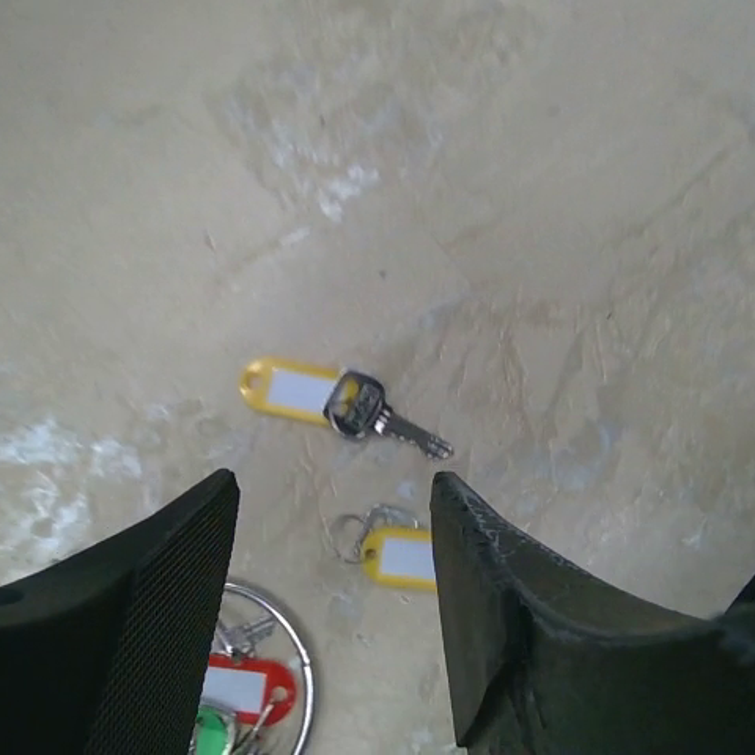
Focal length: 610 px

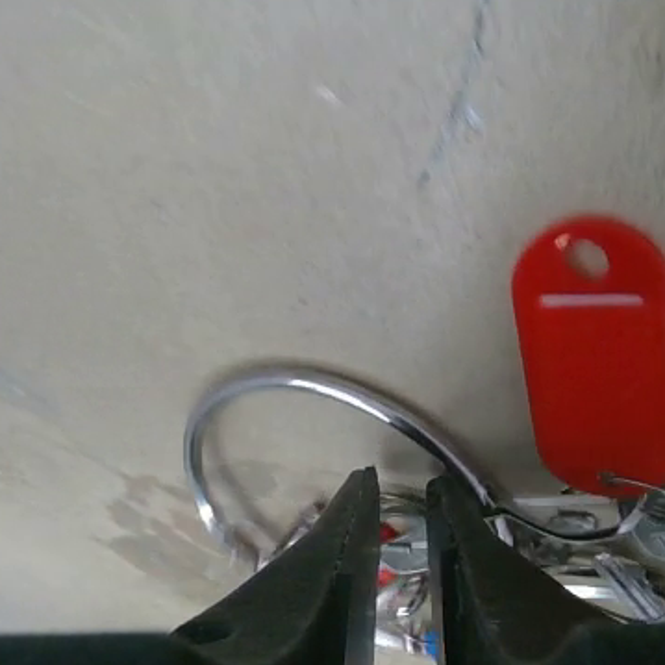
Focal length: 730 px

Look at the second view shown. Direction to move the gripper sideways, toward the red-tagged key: right.
